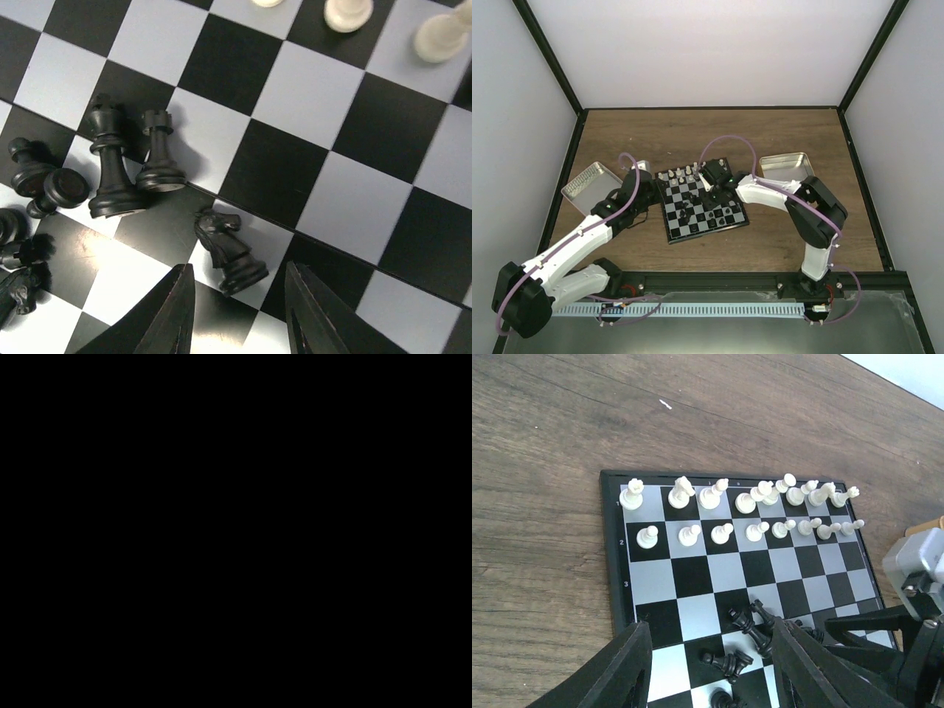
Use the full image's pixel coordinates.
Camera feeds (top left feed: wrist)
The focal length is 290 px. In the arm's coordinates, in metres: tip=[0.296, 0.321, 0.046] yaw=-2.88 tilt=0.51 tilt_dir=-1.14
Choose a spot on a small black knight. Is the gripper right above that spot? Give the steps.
Small black knight: at (225, 251)
Going straight down, the gripper lands at: (239, 281)
Error right in the picture ≈ -0.005 m
Error up in the picture ≈ 0.010 m
Picture right, in the arm's axes = (cos(yaw), sin(yaw)) = (cos(-2.88), sin(-2.88)) = (-0.966, -0.259)
Picture up, in the arm's axes = (-sin(yaw), cos(yaw)) = (0.259, -0.966)
Move = error right × picture right + error up × picture up = -0.005 × (-0.966, -0.259) + 0.010 × (0.259, -0.966) = (0.007, -0.008) m
Goal = tip + move = (0.296, 0.321) + (0.007, -0.008) = (0.303, 0.313) m
Length of the move = √(0.007² + (-0.008)²) = 0.011 m
Lined up (within 0.02 m)? 0.011 < 0.02, so yes
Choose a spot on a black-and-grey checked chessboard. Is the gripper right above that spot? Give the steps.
Black-and-grey checked chessboard: at (273, 96)
Going straight down, the gripper lands at: (239, 281)
Error right in the picture ≈ 0.011 m
Error up in the picture ≈ 0.065 m
Picture right, in the arm's axes = (cos(yaw), sin(yaw)) = (cos(-2.88), sin(-2.88)) = (-0.966, -0.259)
Picture up, in the arm's axes = (-sin(yaw), cos(yaw)) = (0.259, -0.966)
Move = error right × picture right + error up × picture up = 0.011 × (-0.966, -0.259) + 0.065 × (0.259, -0.966) = (0.006, -0.066) m
Goal = tip + move = (0.296, 0.321) + (0.006, -0.066) = (0.302, 0.255) m
Length of the move = √(0.006² + (-0.066)²) = 0.066 m
Lined up (within 0.02 m)? 0.066 ≥ 0.02, so no
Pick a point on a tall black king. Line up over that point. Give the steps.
Tall black king: at (111, 173)
Going straight down, the gripper lands at: (239, 281)
Error right in the picture ≈ -0.045 m
Error up in the picture ≈ 0.036 m
Picture right, in the arm's axes = (cos(yaw), sin(yaw)) = (cos(-2.88), sin(-2.88)) = (-0.966, -0.259)
Picture up, in the arm's axes = (-sin(yaw), cos(yaw)) = (0.259, -0.966)
Move = error right × picture right + error up × picture up = -0.045 × (-0.966, -0.259) + 0.036 × (0.259, -0.966) = (0.053, -0.023) m
Goal = tip + move = (0.296, 0.321) + (0.053, -0.023) = (0.349, 0.298) m
Length of the move = √(0.053² + (-0.023)²) = 0.058 m
Lined up before moving (within 0.02 m)? 0.058 ≥ 0.02, so no
